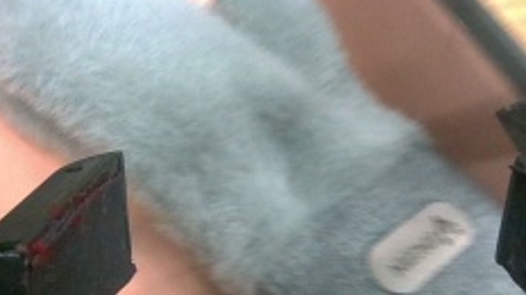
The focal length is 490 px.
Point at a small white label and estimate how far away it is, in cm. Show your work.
Position in the image: (422, 246)
Endpoints: (402, 225), (440, 271)
Span in the image = sqrt((440 - 402)**2 + (271 - 225)**2) = 60 px
Real span ~ 1.6 cm
Distance from the camera = focal length * real span / span in the image = 490 * 1.6 / 60 = 13.1 cm
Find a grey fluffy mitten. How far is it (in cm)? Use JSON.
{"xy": [243, 144], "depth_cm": 14.8}
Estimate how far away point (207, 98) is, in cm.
14.8
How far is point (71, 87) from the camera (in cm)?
14.7
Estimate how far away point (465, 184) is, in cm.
16.1
